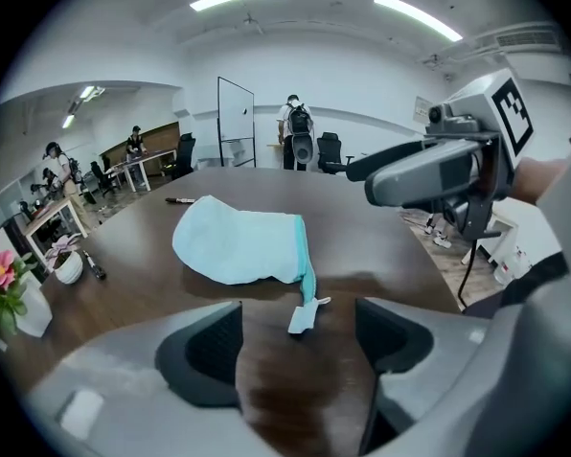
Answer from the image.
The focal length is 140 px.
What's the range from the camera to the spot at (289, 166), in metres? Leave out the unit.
2.402
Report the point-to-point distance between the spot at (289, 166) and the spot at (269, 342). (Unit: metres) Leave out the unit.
2.584
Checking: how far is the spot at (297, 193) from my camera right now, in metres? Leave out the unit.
0.390
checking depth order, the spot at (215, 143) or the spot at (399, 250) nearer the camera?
spot at (399, 250)
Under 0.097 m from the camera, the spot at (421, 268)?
no
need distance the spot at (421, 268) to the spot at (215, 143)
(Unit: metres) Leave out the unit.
3.558
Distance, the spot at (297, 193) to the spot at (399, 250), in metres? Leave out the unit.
0.281
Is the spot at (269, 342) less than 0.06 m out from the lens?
no
